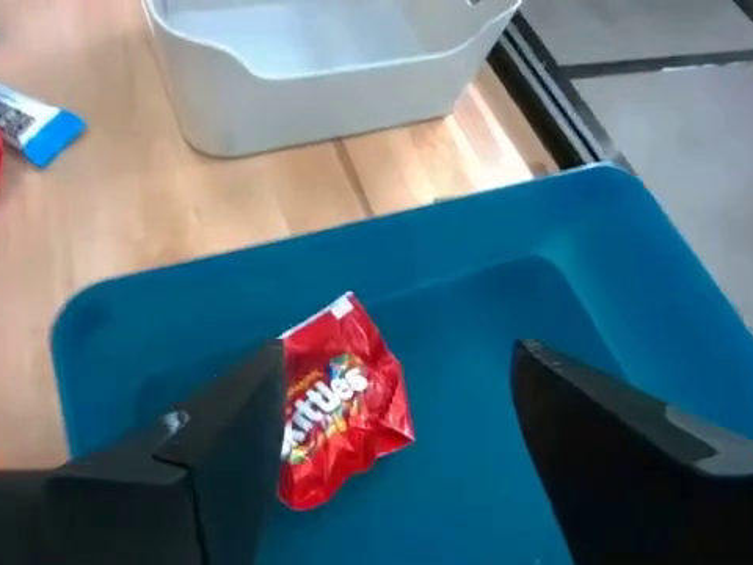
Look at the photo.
Q: Where does the red candy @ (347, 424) lie, in centimetres, relative to the point between the gripper's closed fingertips? Use camera axes x right, y down, z forward.
A: (-1.8, 4.0, 9.9)
